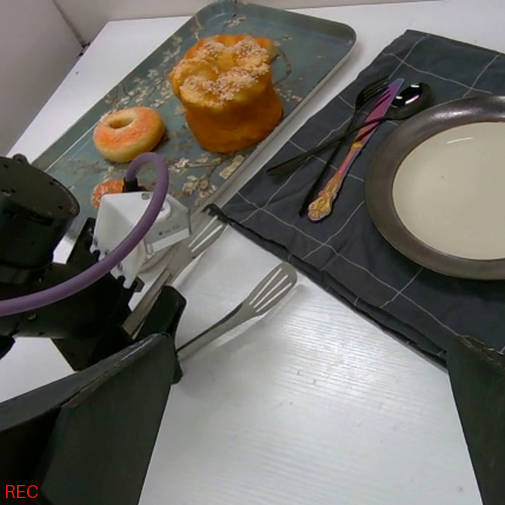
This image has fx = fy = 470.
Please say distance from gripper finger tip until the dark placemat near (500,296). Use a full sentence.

The distance from the fingertips to the dark placemat near (500,296) is 11.4 in.

